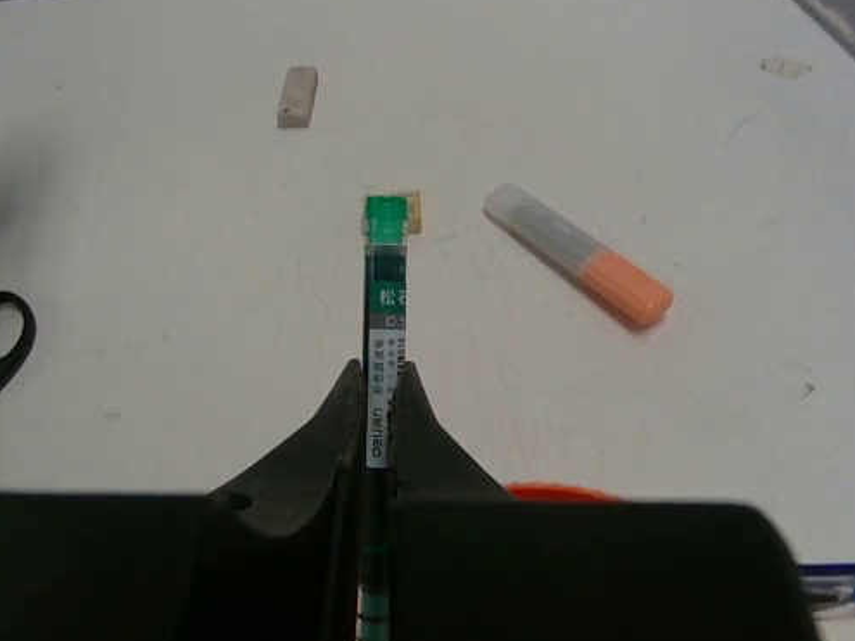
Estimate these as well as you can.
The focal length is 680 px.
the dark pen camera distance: 14.2 centimeters
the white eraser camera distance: 46.1 centimeters
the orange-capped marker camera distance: 35.5 centimeters
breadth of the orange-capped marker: 2.4 centimeters
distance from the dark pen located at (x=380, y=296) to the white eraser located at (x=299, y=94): 35.6 centimeters
